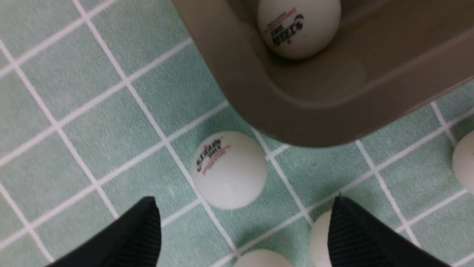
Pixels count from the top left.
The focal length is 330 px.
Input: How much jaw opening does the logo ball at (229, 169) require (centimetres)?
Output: 3.9
